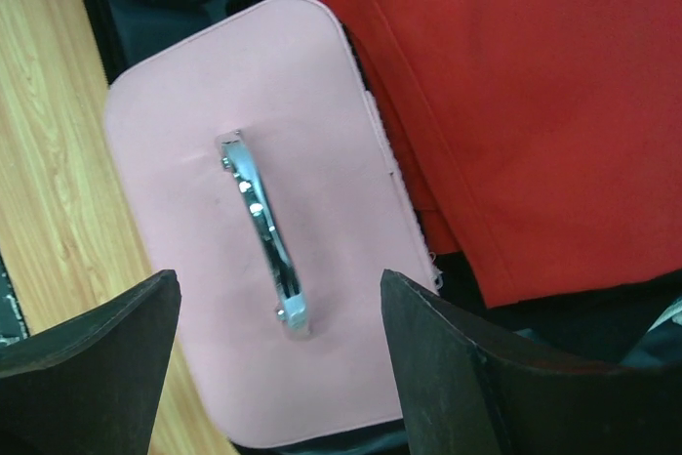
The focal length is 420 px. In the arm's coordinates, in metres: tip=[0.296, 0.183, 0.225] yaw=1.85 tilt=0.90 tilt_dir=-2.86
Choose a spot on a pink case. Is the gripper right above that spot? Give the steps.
Pink case: at (261, 194)
Spot straight below the gripper: (268, 274)
Gap right in the picture ≈ 0.000 m
Gap up in the picture ≈ 0.033 m
Picture right, in the arm's axes = (cos(yaw), sin(yaw)) = (cos(1.85), sin(1.85)) = (-0.276, 0.961)
Picture up, in the arm's axes = (-sin(yaw), cos(yaw)) = (-0.961, -0.276)
Move = gap right · picture right + gap up · picture up = 0.000 · (-0.276, 0.961) + 0.033 · (-0.961, -0.276) = (-0.032, -0.009) m
Target = tip + move = (0.296, 0.183) + (-0.032, -0.009) = (0.264, 0.174) m
Distance to move = √((-0.032)² + (-0.009)²) = 0.033 m
Lined up (within 0.02 m)? 0.033 ≥ 0.02, so no
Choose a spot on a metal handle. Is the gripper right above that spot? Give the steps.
Metal handle: at (261, 230)
Spot straight below the gripper: (268, 274)
Gap right in the picture ≈ -0.001 m
Gap up in the picture ≈ 0.019 m
Picture right, in the arm's axes = (cos(yaw), sin(yaw)) = (cos(1.85), sin(1.85)) = (-0.276, 0.961)
Picture up, in the arm's axes = (-sin(yaw), cos(yaw)) = (-0.961, -0.276)
Move = gap right · picture right + gap up · picture up = -0.001 · (-0.276, 0.961) + 0.019 · (-0.961, -0.276) = (-0.018, -0.006) m
Target = tip + move = (0.296, 0.183) + (-0.018, -0.006) = (0.278, 0.177) m
Distance to move = √((-0.018)² + (-0.006)²) = 0.019 m
Lined up (within 0.02 m)? 0.019 < 0.02, so yes
